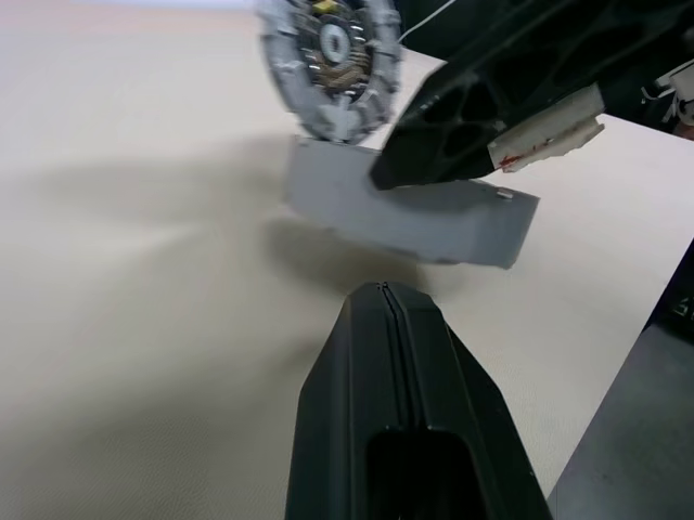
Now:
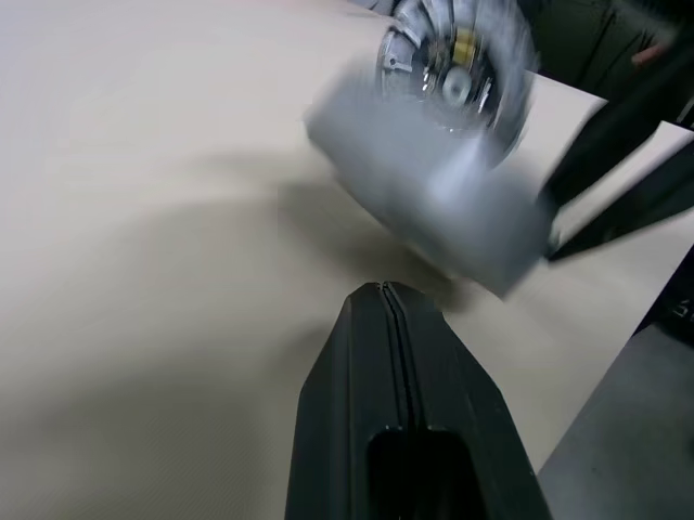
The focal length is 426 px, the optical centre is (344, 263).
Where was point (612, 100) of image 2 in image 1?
moved
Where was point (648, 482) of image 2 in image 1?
[662, 485]
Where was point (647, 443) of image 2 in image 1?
[657, 445]
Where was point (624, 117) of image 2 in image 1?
moved
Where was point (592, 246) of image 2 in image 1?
moved
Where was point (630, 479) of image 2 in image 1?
[643, 483]
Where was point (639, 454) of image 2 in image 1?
[650, 456]
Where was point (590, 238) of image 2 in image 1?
moved
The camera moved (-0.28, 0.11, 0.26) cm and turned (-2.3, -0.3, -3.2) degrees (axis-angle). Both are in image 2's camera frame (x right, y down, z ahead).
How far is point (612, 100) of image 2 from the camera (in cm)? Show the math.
In image 1: it moved, so can't triangulate
Estimated depth ≈ 12.2 cm
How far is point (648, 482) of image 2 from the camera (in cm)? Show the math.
In image 1: (662, 485)
Lens distortion: too large to triangulate
Estimated depth ≈ 84.0 cm
